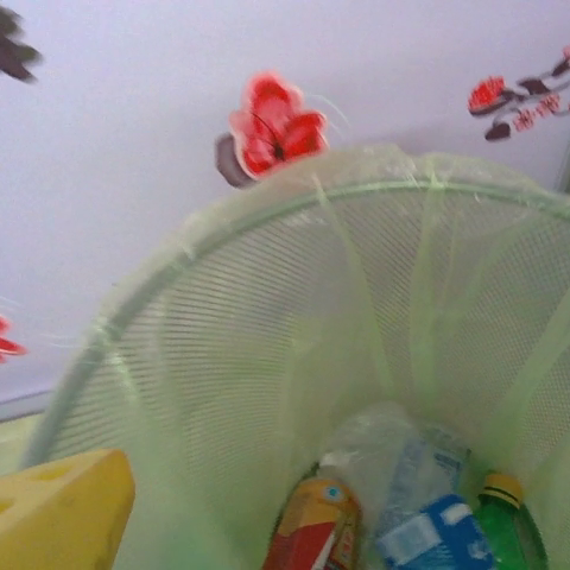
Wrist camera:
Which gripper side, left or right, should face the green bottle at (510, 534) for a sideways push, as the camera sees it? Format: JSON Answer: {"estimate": "right"}
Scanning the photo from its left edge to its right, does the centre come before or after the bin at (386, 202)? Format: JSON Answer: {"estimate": "before"}
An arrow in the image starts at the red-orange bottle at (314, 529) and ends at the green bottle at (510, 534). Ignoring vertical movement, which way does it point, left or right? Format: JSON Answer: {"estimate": "right"}
